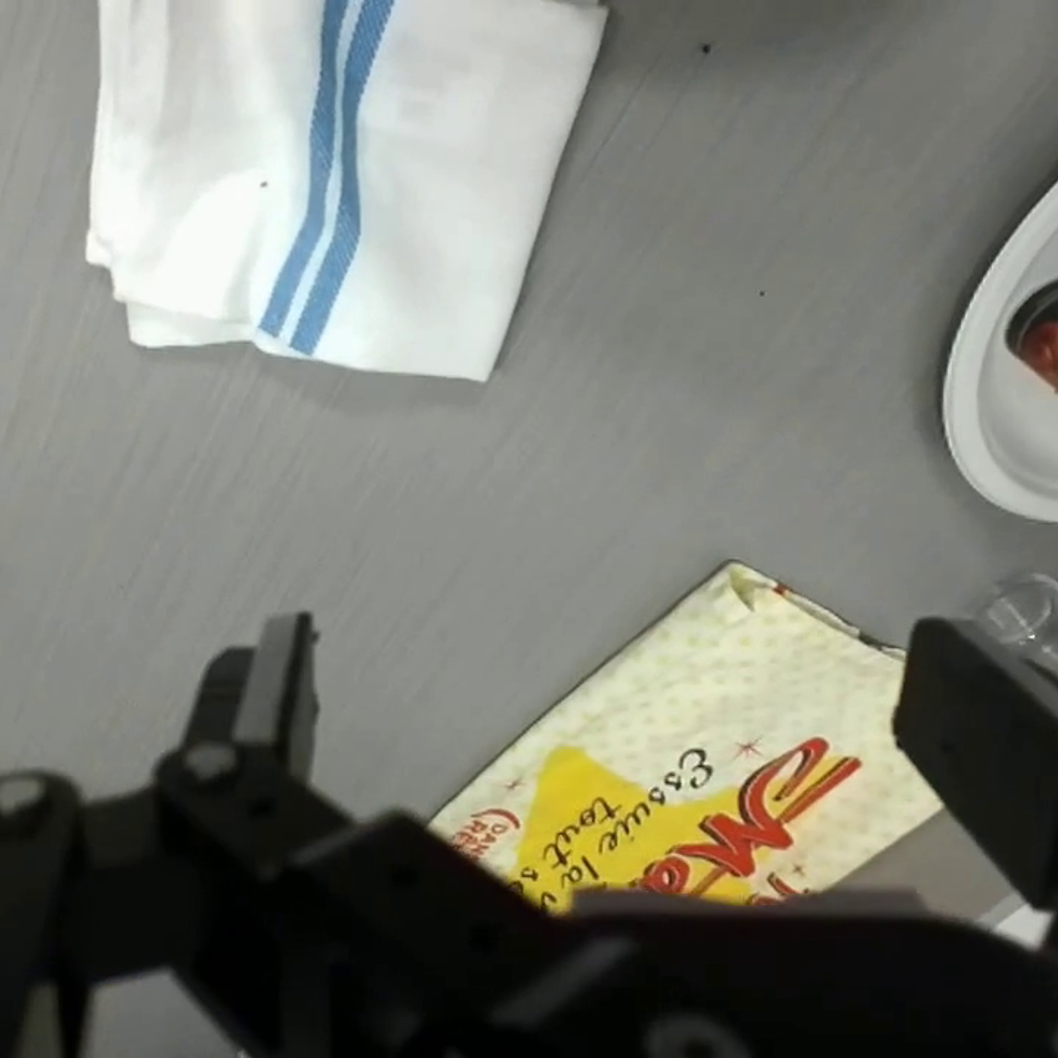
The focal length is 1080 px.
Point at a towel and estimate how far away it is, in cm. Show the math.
Pixel: (331, 134)
Opposite edges: (93, 167), (548, 191)
Apparent span = √((548 - 93)² + (191 - 167)²) = 456 px
Actual span ≈ 16.2 cm
Distance = focal length · actual span / apparent span = 1080 · 16.2 / 456 = 38.4 cm
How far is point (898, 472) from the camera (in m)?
0.526
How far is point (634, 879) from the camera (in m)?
0.672
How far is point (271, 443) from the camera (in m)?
0.465
